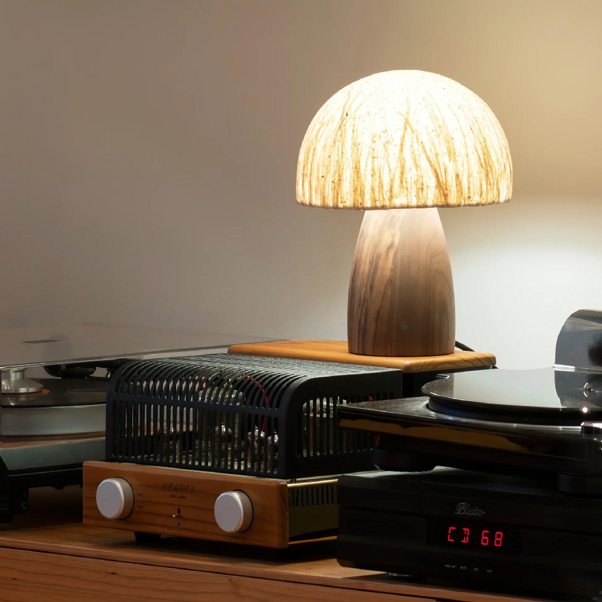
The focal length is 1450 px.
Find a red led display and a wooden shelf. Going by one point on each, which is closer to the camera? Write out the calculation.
Red led display: at (473, 535), depth ≈ 141.7 cm
Wooden shelf: at (347, 357), depth ≈ 172.6 cm
Compare the depths: 141.7 < 172.6
Answer: red led display
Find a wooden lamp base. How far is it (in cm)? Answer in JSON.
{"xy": [401, 286], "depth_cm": 172.6}
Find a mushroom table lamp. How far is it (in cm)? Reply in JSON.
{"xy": [407, 181], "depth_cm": 165.9}
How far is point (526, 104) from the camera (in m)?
1.99
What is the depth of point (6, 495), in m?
1.67
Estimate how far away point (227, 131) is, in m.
2.21
